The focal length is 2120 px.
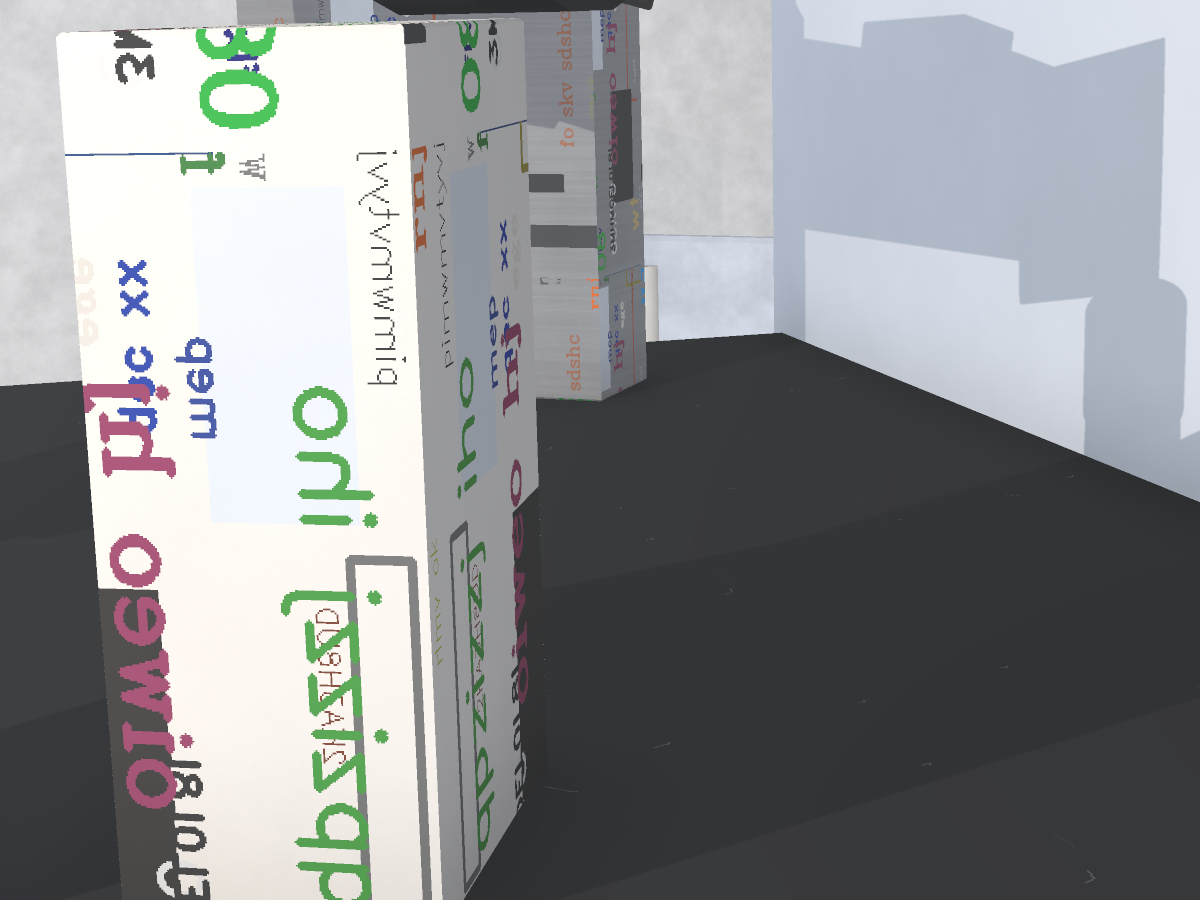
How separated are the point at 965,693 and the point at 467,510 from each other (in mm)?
173

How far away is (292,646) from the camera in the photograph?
15.39 inches

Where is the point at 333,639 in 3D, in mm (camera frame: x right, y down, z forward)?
(-49, 35, 389)

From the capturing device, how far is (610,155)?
91.9 centimetres

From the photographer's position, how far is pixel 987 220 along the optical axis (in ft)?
2.81

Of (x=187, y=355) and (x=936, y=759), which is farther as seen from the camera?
(x=936, y=759)

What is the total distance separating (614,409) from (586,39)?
157mm

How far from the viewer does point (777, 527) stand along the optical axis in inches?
27.46

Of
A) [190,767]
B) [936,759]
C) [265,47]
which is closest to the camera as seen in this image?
[265,47]

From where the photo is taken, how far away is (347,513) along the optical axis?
383 millimetres

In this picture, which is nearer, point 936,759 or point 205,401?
point 205,401

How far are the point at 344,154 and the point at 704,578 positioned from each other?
0.963 feet

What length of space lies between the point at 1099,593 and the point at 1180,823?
175 mm

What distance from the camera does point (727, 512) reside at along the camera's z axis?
0.72 meters

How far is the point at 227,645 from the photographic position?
15.49 inches

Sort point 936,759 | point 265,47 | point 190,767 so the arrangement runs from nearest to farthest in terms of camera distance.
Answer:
point 265,47
point 190,767
point 936,759

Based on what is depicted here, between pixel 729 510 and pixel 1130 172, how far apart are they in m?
0.19

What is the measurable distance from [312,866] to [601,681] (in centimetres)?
15.5

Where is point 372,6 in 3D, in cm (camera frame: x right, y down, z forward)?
(-9.9, -19.4, 92.7)

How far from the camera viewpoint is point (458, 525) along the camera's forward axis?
403 millimetres

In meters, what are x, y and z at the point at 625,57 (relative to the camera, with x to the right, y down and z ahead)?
(0.011, -0.172, 0.930)

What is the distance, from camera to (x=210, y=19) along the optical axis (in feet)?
11.84
